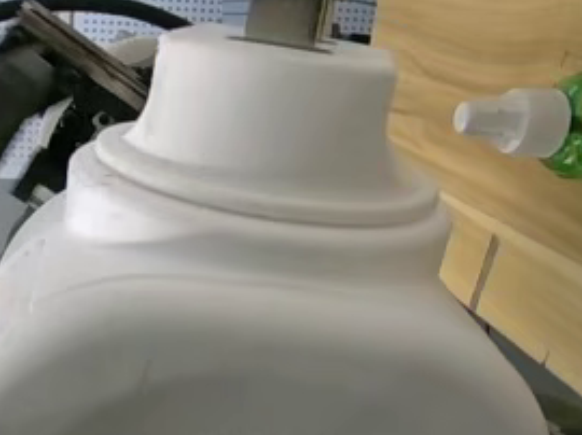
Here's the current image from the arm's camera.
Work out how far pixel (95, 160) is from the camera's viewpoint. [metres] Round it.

0.08 metres

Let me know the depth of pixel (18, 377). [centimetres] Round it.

6 centimetres

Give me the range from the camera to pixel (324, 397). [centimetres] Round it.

7 centimetres

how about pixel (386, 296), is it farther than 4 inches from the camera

no

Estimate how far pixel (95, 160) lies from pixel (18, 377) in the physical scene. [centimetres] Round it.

2 centimetres

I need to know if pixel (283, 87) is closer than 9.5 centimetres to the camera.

yes

